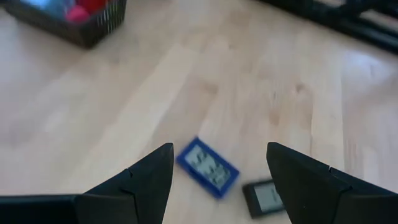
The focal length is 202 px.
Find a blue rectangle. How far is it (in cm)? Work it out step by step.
Pixel: (207, 166)
Endpoints: (184, 148), (230, 187)
Apparent span = sqrt((230 - 184)**2 + (187 - 148)**2) = 60 px
Physical span ~ 6.3 cm
Distance = focal length * physical span / apparent span = 202 * 6.3 / 60 = 21.2 cm
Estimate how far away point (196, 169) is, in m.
0.209
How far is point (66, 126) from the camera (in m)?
0.218
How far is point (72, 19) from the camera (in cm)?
25.9
